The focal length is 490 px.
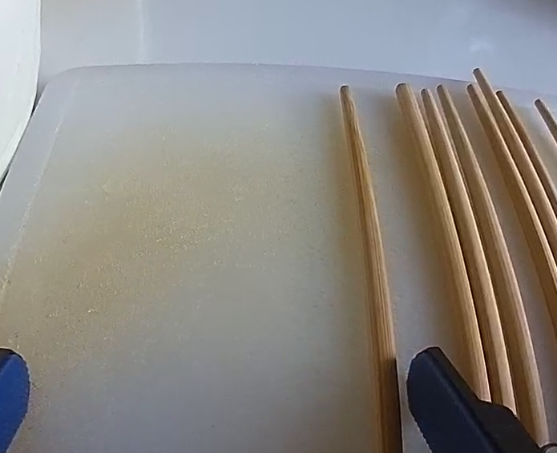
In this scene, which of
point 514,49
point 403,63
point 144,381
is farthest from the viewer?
point 514,49

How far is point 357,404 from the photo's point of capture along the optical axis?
0.118 metres

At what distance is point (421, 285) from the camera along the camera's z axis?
14.2cm

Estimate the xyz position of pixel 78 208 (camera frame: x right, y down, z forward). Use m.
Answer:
(-0.063, -0.006, 0.147)

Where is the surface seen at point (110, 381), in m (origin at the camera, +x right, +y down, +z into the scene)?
(-0.042, 0.039, 0.114)

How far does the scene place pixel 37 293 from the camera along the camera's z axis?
0.415 feet

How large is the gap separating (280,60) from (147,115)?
0.077 meters

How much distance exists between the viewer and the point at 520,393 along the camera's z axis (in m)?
0.120

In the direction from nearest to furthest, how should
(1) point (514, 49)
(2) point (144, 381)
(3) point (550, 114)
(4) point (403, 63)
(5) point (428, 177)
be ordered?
(2) point (144, 381), (5) point (428, 177), (3) point (550, 114), (4) point (403, 63), (1) point (514, 49)

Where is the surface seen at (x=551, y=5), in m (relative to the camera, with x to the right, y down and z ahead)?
(0.237, -0.183, 0.340)

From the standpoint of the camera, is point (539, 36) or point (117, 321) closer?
point (117, 321)

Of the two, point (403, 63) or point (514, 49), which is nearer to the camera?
point (403, 63)

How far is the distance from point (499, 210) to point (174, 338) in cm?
11.8

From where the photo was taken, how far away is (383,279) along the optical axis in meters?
0.142

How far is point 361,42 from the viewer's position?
9.60 inches

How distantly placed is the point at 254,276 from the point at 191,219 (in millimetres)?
28

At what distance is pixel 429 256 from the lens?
149 mm

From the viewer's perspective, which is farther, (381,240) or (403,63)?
(403,63)

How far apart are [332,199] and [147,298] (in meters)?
0.067

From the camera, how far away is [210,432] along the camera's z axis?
11.0 cm

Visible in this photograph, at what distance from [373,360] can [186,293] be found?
0.054m

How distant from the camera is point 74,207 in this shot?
0.147 m

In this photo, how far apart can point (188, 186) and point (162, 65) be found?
0.074 metres
